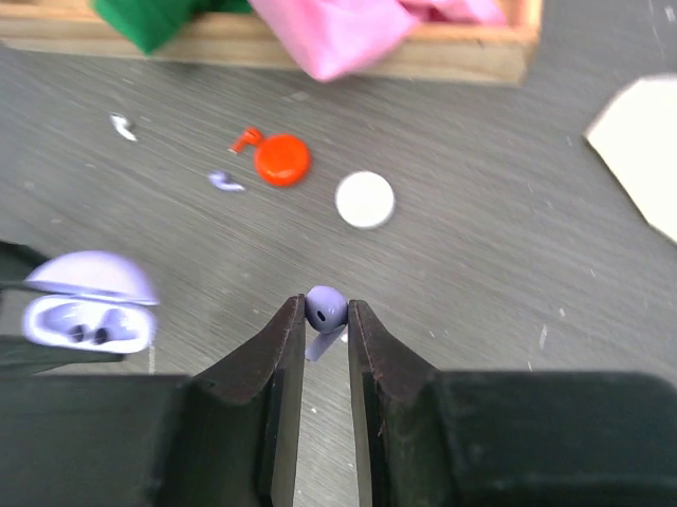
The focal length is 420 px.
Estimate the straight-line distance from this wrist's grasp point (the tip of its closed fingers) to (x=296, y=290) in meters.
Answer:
0.211

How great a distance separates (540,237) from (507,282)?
4.8 centimetres

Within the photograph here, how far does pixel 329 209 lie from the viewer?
0.374 meters

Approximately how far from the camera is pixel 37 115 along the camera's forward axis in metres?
0.447

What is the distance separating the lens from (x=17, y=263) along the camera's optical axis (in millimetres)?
173

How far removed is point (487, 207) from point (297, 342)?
0.954 ft

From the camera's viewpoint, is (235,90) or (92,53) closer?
(235,90)

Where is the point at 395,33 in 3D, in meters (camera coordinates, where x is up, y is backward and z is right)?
(0.187, -0.342, 0.052)

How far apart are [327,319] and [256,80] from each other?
13.92 inches

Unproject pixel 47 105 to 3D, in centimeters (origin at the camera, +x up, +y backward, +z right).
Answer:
(16.7, -44.8, -31.2)

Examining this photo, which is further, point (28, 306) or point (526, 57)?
point (28, 306)

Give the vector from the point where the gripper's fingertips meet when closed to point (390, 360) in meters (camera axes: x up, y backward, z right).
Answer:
(-0.004, 0.061, 0.014)

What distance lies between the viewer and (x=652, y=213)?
1.076 feet

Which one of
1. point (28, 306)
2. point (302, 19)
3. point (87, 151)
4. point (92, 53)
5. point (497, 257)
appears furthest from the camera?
point (92, 53)

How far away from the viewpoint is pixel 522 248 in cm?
34.2

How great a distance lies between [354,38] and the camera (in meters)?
0.333

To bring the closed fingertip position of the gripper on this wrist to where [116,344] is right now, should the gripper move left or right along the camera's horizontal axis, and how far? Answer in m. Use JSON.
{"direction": "left", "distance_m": 0.089}

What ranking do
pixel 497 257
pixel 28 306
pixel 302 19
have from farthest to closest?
pixel 28 306
pixel 497 257
pixel 302 19

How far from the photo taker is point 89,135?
43.0 centimetres

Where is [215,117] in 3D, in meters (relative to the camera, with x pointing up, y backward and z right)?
(0.141, -0.416, -0.118)

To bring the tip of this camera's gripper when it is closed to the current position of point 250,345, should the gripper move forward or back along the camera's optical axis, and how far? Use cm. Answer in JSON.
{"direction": "back", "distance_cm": 5.1}

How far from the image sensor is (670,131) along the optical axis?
32.9 centimetres

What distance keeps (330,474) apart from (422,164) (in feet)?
0.886

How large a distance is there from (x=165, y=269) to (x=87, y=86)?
24.0 centimetres

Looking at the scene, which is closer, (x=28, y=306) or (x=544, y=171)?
(x=544, y=171)

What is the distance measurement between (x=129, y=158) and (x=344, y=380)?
0.304m

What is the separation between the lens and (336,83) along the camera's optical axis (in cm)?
40.8
